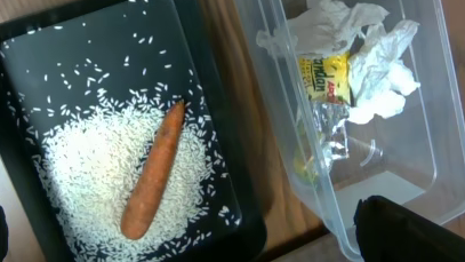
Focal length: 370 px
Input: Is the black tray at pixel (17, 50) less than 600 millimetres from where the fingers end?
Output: yes
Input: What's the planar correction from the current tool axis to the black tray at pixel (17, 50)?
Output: 137 millimetres to the left and 40 millimetres down
